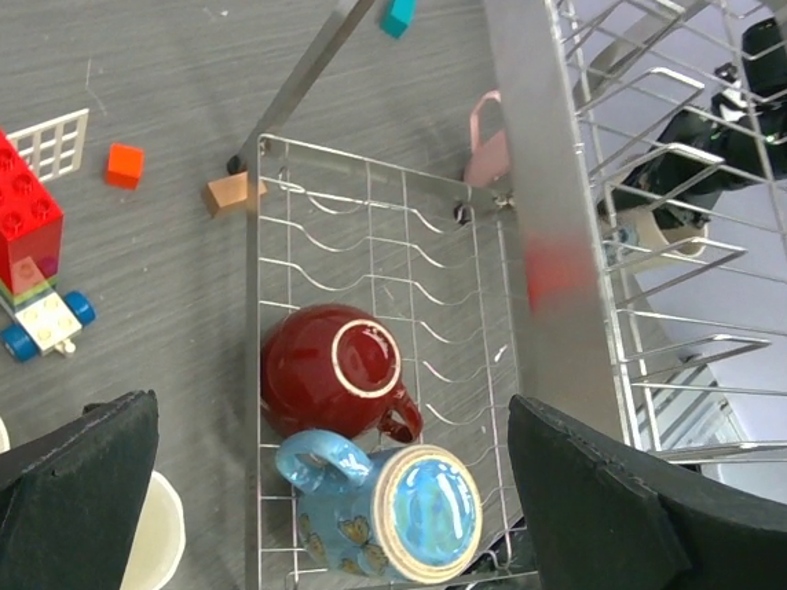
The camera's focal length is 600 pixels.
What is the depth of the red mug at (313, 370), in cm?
44.3
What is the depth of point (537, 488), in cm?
12.8
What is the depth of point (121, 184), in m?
0.497
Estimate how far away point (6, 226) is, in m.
0.297
